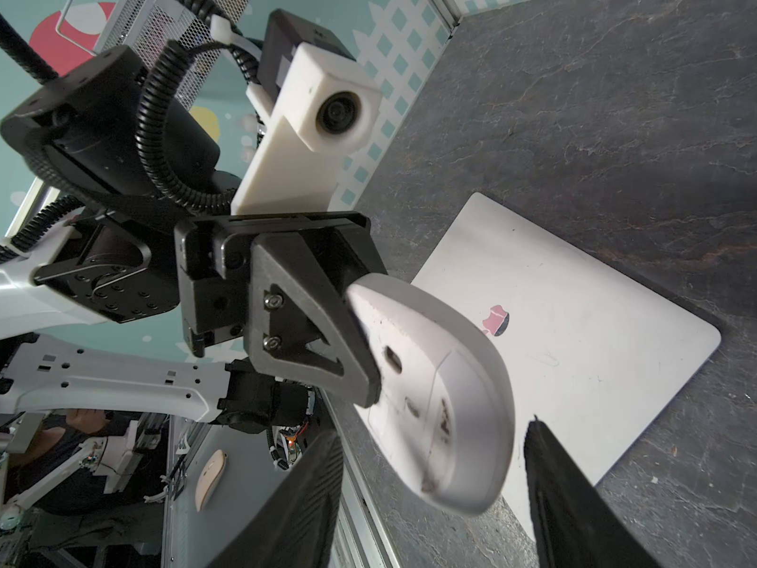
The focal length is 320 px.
[request] my fingertips and the laptop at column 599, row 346, less than 10 cm apart? Return a boolean.
[reply] false
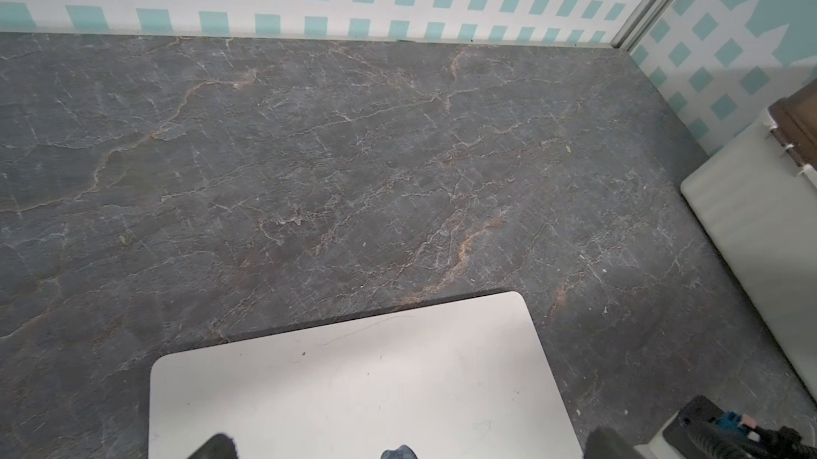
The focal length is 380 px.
[request] my fingertips and the laptop, less than 40 cm apart? Return a boolean.
[reply] true
